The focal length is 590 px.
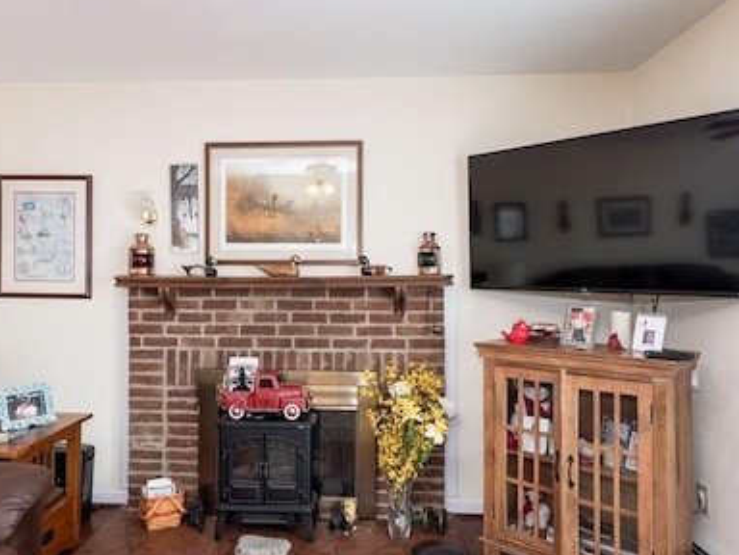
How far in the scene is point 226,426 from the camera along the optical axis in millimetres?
2883

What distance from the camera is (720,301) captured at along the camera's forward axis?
2531 millimetres

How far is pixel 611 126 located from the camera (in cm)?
348

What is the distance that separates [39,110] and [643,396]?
3504 millimetres

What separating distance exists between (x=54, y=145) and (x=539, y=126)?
282cm

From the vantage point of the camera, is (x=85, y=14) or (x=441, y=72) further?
(x=441, y=72)

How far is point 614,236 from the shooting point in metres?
2.66

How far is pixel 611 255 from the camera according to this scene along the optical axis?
2.68 meters

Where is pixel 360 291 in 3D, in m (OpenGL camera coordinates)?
(-0.06, -0.09, -3.36)

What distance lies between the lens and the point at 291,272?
3.22m

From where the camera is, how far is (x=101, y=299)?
11.0ft

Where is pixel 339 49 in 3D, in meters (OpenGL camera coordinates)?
(-0.16, 1.12, -2.99)

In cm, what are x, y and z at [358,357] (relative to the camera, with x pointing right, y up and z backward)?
(-7, -47, -336)

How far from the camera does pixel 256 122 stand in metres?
3.42

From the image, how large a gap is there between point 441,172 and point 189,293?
1.61 metres

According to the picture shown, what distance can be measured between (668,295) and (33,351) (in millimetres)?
3352

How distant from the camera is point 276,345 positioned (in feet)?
11.0

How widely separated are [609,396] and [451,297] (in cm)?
116

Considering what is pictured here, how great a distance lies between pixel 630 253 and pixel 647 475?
916mm

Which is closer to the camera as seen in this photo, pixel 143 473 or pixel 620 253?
pixel 620 253

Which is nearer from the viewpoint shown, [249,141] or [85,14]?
[85,14]
